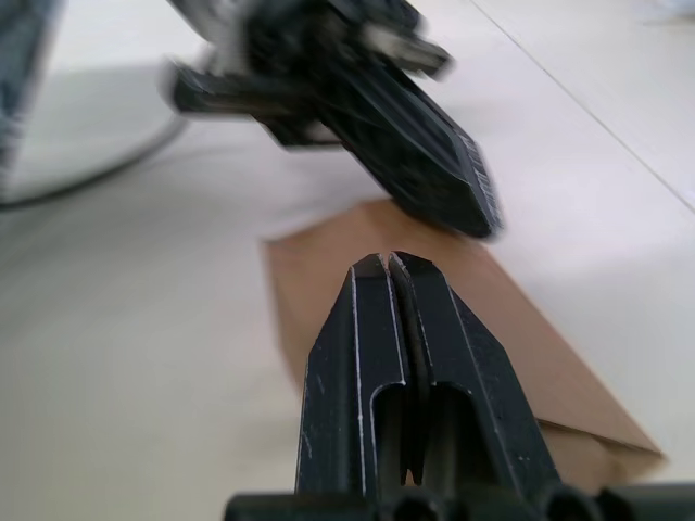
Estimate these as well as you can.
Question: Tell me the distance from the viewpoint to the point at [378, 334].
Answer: 6.7cm.

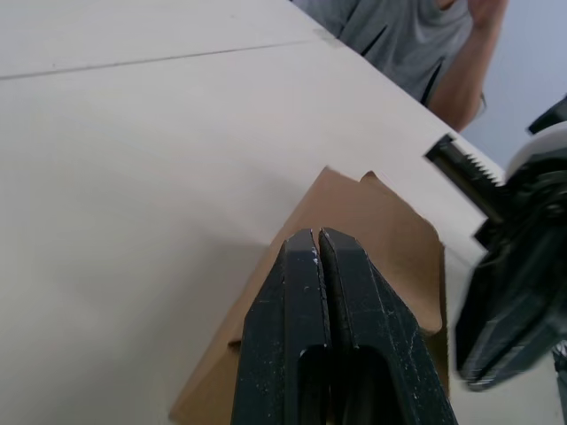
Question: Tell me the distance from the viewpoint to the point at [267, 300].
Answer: 6.7cm.

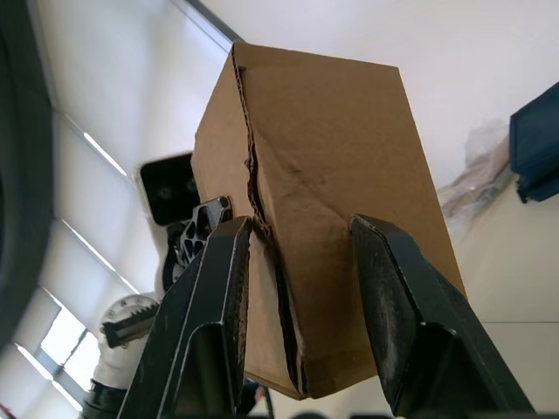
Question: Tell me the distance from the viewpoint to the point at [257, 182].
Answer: 10.1cm.

